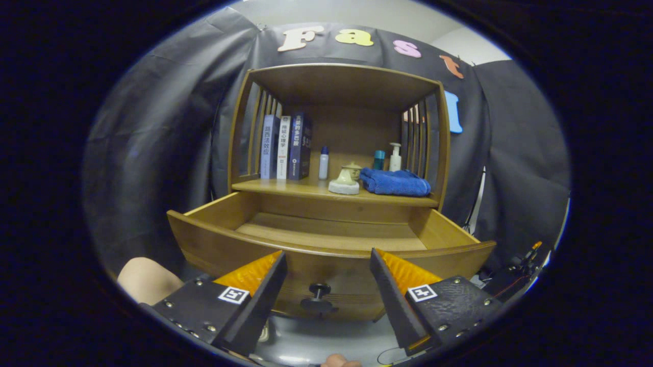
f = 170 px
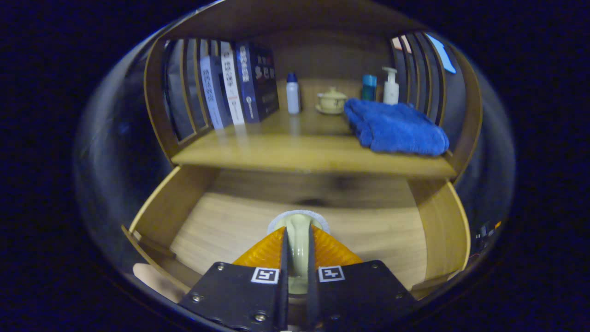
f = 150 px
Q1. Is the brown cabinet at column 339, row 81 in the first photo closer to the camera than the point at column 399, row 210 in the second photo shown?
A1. No.

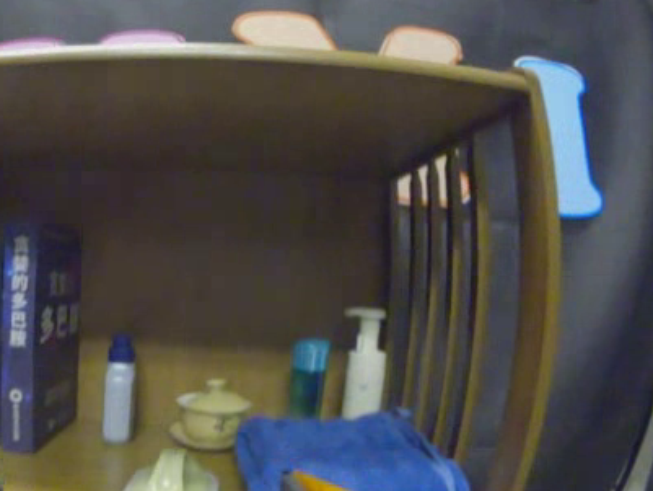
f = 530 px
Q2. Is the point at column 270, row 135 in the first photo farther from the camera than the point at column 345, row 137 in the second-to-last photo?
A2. Yes.

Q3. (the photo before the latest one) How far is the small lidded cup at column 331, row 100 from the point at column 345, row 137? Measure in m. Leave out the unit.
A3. 0.161

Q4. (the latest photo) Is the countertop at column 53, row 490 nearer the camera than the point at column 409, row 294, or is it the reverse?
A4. countertop at column 53, row 490

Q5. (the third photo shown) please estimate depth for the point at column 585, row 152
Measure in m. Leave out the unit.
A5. 0.918

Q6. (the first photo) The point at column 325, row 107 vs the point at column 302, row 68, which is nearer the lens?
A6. point at column 302, row 68

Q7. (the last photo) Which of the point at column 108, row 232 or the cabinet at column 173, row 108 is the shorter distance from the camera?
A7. cabinet at column 173, row 108

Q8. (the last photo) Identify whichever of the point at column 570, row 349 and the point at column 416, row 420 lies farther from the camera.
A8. point at column 570, row 349

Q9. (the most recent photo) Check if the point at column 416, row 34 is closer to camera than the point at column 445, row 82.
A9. No.

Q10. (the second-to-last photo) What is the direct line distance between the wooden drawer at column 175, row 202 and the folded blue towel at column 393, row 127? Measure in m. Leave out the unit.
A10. 0.441

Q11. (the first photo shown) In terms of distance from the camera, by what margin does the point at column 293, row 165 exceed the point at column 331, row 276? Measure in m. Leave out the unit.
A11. 0.429

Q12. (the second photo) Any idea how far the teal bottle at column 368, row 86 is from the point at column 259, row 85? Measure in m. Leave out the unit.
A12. 0.298

